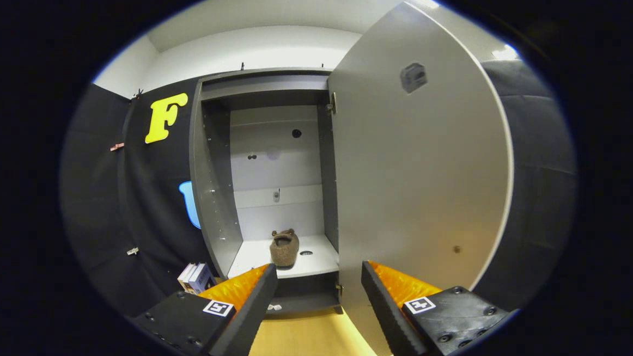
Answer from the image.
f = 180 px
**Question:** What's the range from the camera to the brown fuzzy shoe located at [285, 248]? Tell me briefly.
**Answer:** I'd estimate 45.9 centimeters.

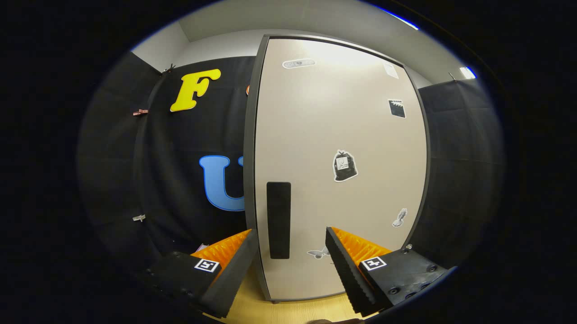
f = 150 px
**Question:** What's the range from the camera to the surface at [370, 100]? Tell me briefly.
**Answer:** I'd estimate 21.7 centimeters.

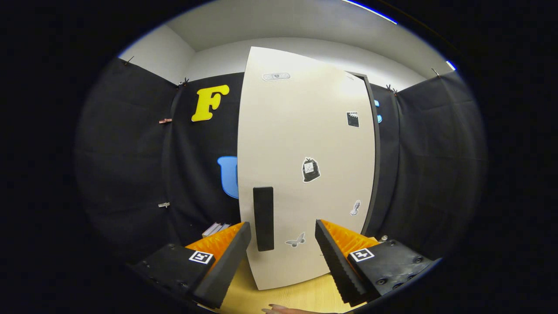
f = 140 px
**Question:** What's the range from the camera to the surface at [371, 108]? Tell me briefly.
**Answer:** I'd estimate 35.0 centimeters.

